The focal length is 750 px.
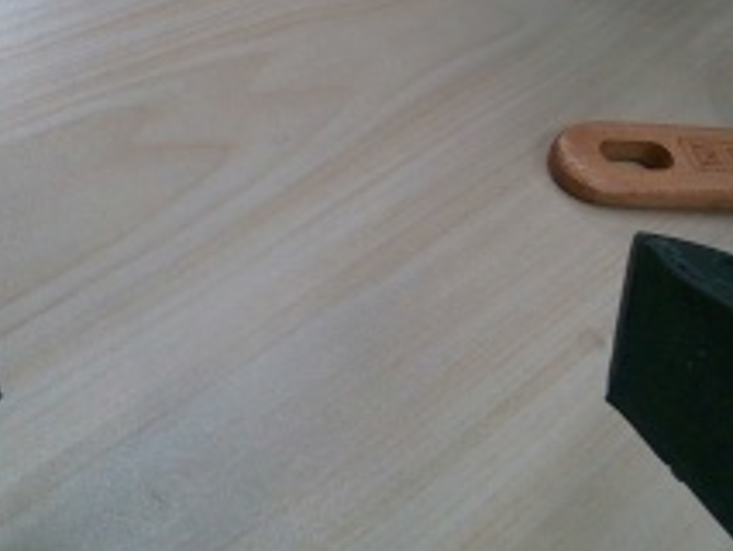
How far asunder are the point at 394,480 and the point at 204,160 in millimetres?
84

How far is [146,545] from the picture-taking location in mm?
125

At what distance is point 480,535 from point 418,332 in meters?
0.04

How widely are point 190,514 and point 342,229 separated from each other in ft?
0.24

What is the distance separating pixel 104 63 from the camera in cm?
18.3

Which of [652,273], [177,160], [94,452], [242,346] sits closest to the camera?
[652,273]

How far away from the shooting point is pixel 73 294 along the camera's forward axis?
0.477ft

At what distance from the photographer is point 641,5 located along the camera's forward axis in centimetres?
26.3

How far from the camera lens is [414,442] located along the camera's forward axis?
150 millimetres

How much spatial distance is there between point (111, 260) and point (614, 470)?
0.11 m

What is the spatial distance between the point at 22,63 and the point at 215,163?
0.06m

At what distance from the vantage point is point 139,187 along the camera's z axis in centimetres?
16.5

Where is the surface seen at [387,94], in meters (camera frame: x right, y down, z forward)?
(0.005, -0.049, 0.204)

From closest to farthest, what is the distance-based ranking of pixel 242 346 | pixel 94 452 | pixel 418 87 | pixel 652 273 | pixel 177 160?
pixel 652 273, pixel 94 452, pixel 242 346, pixel 177 160, pixel 418 87

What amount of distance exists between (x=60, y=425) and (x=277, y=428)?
4.0 cm

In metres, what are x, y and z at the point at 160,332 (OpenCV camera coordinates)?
(-0.041, 0.011, 0.146)

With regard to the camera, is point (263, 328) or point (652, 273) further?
point (263, 328)

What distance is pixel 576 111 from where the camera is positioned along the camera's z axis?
0.22m

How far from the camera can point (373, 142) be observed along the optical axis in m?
0.19

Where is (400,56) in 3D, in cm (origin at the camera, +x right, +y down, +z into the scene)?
(0.9, -6.3, 21.5)

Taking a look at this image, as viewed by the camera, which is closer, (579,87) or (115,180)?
(115,180)

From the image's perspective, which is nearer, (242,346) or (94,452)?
(94,452)

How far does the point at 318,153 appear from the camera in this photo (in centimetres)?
18.6
